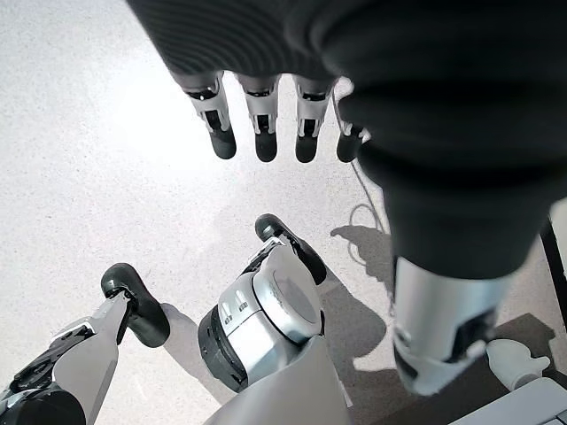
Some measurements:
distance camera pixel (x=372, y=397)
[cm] 63.5 cm or so.
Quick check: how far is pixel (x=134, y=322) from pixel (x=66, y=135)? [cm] Around 42.7 cm, point to point.
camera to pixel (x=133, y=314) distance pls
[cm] 57.2 cm or so.
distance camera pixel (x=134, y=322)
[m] Somewhere near 0.589 m.
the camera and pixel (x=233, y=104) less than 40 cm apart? nope
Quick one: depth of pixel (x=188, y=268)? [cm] Approximately 61.1 cm.
